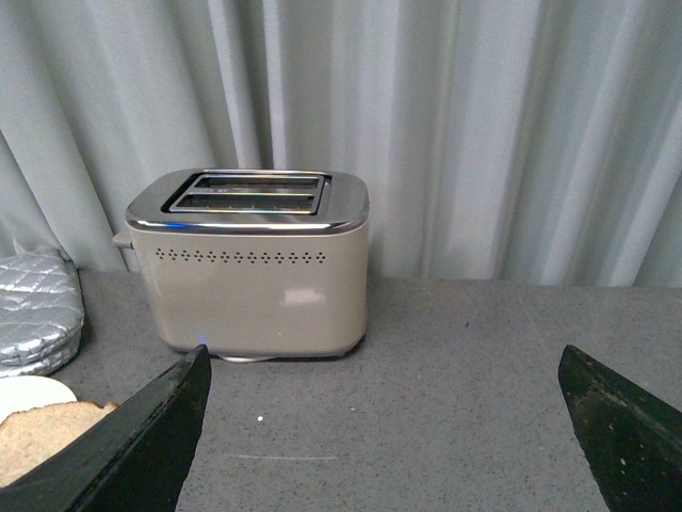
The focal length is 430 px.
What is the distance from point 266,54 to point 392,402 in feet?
1.461

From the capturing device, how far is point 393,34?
48.9 cm

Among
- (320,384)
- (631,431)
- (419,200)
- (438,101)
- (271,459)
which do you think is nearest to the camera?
(631,431)

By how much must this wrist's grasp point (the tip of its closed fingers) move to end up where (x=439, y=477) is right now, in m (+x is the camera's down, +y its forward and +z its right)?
(0.169, 0.273, 0.079)

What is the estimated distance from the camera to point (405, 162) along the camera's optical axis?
580mm

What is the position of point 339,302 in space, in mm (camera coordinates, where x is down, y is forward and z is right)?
(44, 451, -2)

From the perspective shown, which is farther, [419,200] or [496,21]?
[419,200]

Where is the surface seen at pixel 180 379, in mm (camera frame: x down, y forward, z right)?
(23, 83, -32)

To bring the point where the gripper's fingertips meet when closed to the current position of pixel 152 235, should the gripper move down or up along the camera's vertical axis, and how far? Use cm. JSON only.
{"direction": "up", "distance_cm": 4.8}

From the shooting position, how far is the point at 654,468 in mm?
72

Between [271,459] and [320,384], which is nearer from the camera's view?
[271,459]

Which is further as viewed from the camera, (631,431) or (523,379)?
(523,379)

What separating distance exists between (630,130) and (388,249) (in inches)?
13.98

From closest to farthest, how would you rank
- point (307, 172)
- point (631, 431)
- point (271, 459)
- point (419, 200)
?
point (631, 431) → point (271, 459) → point (307, 172) → point (419, 200)

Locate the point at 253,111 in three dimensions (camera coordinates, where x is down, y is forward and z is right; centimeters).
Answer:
(-20.0, 56.5, -11.8)

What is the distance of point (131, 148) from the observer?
591mm

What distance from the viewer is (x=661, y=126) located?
531mm

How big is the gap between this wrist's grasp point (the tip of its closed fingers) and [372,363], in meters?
0.408

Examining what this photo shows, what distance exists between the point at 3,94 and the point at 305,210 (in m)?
0.423

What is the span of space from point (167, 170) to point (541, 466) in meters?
0.558

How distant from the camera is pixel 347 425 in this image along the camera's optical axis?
1.382 ft

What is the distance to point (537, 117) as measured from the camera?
56.3 centimetres

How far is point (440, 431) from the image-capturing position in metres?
0.413

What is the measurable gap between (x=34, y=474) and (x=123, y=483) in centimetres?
1.2

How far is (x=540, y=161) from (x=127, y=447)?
64.1 centimetres

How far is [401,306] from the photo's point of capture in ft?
1.943

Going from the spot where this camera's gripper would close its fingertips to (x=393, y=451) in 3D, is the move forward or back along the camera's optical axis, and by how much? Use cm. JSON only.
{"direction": "forward", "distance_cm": 29.5}
